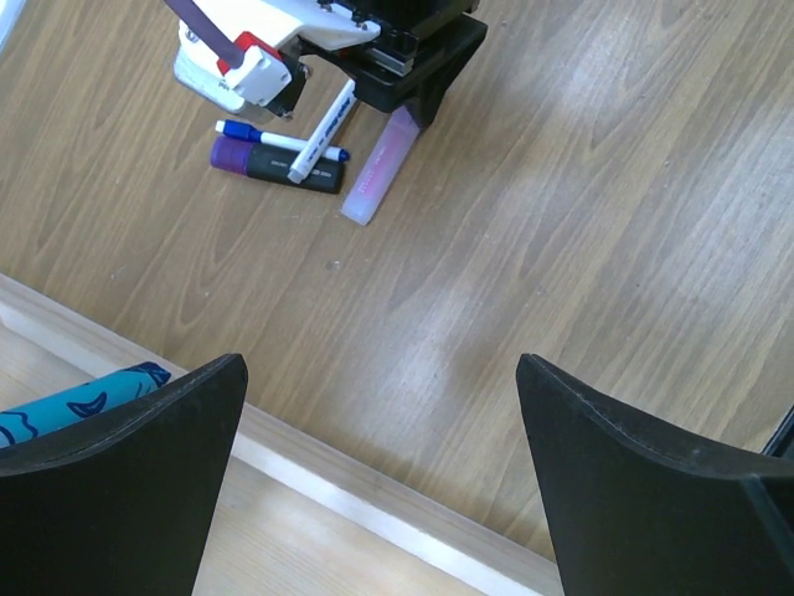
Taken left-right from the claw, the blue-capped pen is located 125 mm left.
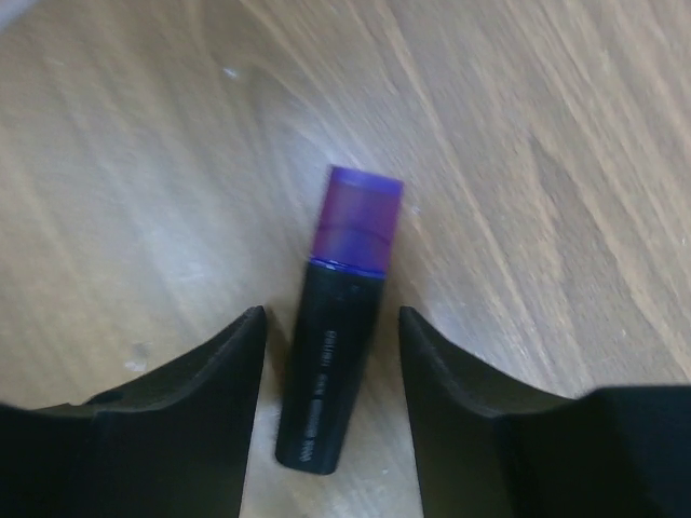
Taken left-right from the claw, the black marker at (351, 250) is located 7 mm right.
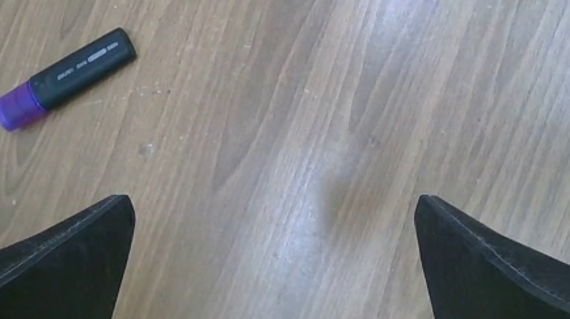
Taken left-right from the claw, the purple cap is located 182 mm left.
